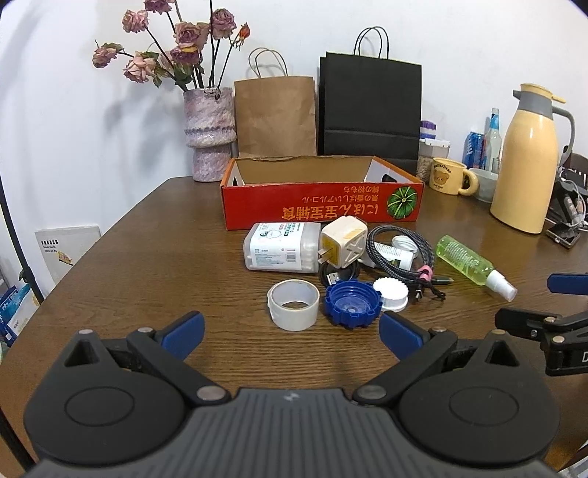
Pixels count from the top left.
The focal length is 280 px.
Say the depth of the brown bag located at 276,116. Measure in mm. 643
The white bottle located at 281,247 from the brown bag located at 276,116, distance? Measure in mm. 480
Depth-wise, the spot at 272,101 or the white bottle located at 281,247: which comes first? white bottle located at 281,247
Has the cream plug adapter located at 344,242 got more than 600 millimeters of space between it and the camera? Reply YES or NO. NO
